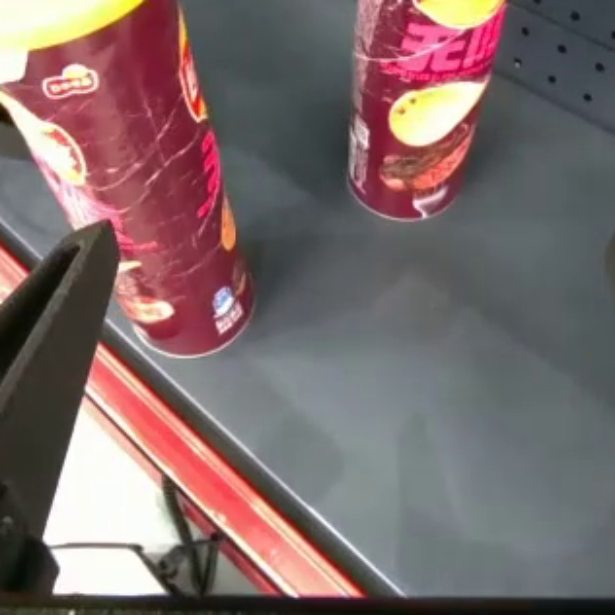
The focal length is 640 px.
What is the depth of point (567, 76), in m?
0.383
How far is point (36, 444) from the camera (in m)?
0.086
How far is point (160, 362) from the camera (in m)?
0.319
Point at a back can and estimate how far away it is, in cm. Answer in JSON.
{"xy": [440, 51], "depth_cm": 25.0}
